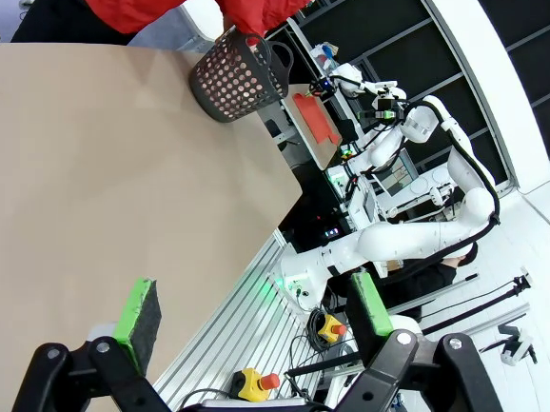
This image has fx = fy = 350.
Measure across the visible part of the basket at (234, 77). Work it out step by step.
True size ≈ 22.0 cm
Edge pixels: (210, 49), (272, 103)
Apparent size = √((272 - 210)² + (103 - 49)²) = 82 px
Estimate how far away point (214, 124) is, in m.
0.93
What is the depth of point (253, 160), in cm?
103.2
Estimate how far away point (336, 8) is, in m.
4.37
